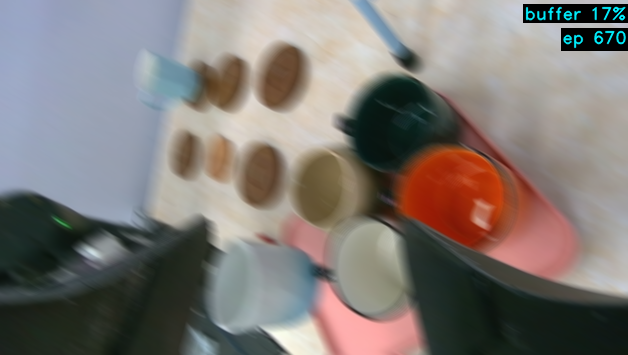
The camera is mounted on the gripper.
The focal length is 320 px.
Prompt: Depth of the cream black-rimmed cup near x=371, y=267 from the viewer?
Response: About 0.305 m.

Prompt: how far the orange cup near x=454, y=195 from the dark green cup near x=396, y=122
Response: About 0.105 m.

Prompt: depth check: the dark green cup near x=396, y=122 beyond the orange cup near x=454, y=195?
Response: Yes.

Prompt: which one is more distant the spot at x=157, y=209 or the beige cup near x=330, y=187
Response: The spot at x=157, y=209.

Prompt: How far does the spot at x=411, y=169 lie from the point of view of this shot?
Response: About 0.272 m.

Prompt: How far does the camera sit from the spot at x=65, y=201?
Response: About 0.816 m.

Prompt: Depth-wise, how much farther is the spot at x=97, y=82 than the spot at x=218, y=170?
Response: About 0.140 m.

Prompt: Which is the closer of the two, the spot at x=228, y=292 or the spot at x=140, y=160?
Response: The spot at x=228, y=292.

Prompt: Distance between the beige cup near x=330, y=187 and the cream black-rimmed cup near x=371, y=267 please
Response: About 0.112 m.

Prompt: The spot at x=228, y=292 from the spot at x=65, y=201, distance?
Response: About 0.728 m.

